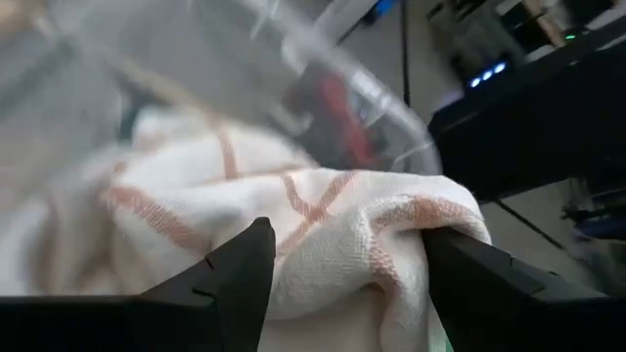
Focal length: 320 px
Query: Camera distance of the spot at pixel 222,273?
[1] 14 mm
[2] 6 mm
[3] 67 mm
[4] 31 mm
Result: 3
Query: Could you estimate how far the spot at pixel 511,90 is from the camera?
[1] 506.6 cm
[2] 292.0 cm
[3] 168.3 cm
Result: 3
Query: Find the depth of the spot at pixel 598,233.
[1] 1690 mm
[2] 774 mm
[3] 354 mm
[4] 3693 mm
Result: 4
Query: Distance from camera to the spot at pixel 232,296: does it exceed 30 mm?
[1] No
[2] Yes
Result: 2
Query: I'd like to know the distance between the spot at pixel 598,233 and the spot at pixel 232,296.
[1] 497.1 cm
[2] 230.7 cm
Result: 1
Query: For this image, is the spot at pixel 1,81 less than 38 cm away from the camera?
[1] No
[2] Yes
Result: 2
